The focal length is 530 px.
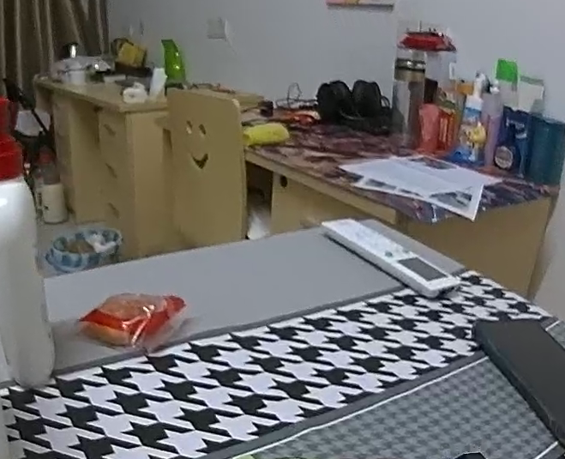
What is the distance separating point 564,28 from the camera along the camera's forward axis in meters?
1.03

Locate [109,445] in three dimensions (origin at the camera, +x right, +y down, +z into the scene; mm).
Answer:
(-105, 131, 291)

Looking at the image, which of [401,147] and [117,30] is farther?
[117,30]

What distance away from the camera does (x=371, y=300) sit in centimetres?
50.1

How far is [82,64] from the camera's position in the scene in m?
2.71

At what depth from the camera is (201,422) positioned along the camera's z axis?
0.32 meters

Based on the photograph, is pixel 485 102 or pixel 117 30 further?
pixel 117 30

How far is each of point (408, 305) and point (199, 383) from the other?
231mm

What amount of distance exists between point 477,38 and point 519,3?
0.16 metres

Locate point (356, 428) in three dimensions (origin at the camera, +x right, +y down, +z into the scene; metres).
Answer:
(0.051, 0.129, 0.328)

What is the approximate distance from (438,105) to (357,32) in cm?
46.1

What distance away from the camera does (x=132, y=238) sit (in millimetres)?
1951

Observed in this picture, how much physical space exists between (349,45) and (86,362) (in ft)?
4.83

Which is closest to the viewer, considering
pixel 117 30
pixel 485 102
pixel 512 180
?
pixel 512 180

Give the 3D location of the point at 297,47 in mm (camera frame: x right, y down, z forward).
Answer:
(63, -656, 1828)

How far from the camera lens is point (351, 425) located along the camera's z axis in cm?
33.2

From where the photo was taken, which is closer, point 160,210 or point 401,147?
point 401,147

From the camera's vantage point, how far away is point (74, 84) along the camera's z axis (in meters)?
2.49

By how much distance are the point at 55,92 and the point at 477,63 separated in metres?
2.21

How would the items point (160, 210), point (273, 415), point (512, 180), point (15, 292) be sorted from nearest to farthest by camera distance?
point (15, 292), point (273, 415), point (512, 180), point (160, 210)

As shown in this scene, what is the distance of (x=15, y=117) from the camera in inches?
111.71

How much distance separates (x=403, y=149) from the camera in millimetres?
1211

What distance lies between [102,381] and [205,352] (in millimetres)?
84
